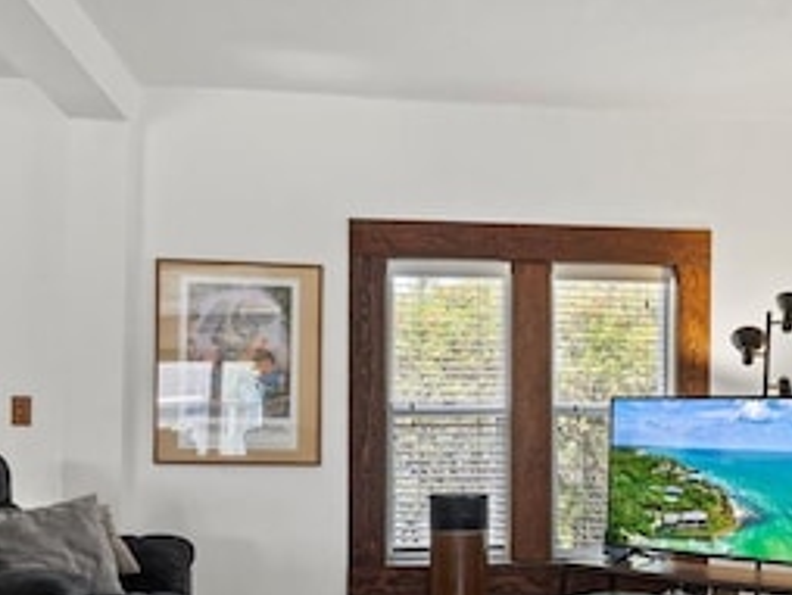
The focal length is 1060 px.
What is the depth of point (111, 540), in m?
4.271
